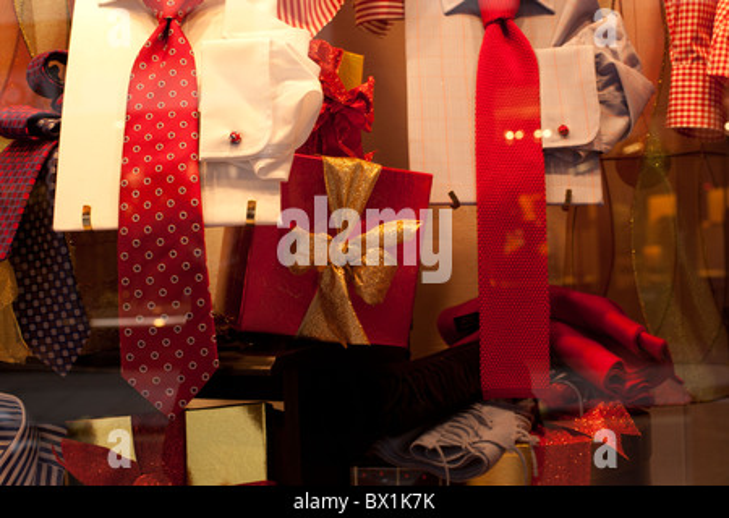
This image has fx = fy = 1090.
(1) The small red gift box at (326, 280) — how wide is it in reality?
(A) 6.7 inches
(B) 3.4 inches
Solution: (A) 6.7 inches
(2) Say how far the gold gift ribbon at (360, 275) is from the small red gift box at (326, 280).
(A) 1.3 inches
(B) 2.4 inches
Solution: (A) 1.3 inches
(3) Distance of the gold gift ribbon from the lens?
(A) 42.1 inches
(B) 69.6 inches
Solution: (A) 42.1 inches
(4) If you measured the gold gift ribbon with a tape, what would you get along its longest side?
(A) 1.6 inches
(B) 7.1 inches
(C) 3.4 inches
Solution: (B) 7.1 inches
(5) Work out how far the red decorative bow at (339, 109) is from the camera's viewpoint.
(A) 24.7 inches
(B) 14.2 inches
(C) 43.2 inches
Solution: (C) 43.2 inches
